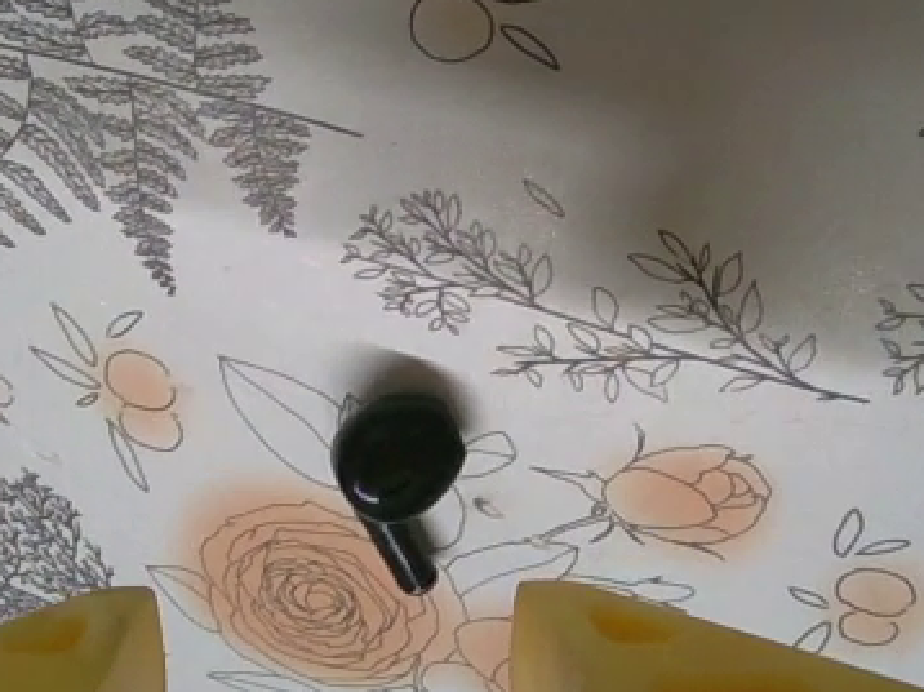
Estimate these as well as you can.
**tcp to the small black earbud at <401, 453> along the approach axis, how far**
33 millimetres from the fingertips.

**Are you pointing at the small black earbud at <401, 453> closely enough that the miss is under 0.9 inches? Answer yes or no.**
yes

